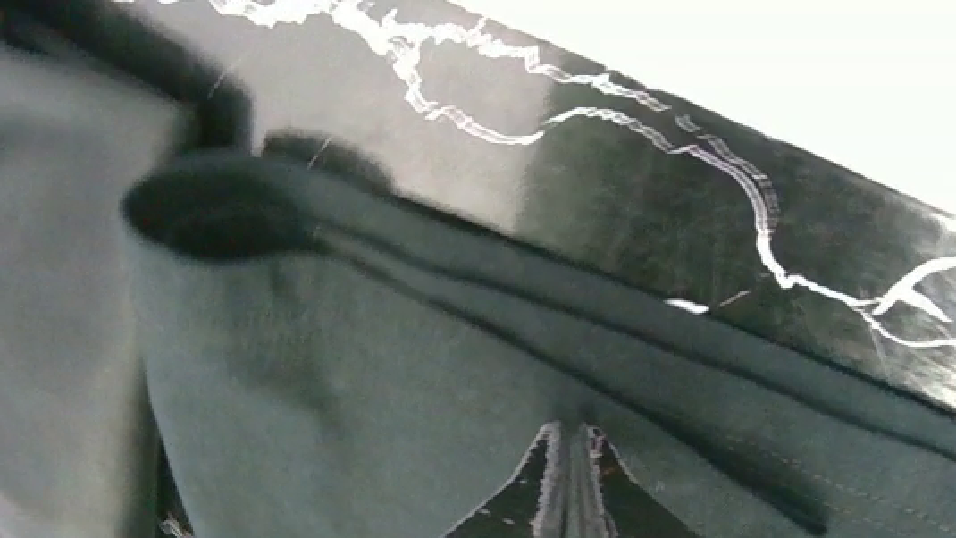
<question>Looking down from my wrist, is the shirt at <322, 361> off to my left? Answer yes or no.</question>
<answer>yes</answer>
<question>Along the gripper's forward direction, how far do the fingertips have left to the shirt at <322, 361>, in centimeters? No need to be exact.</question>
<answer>2 centimeters</answer>
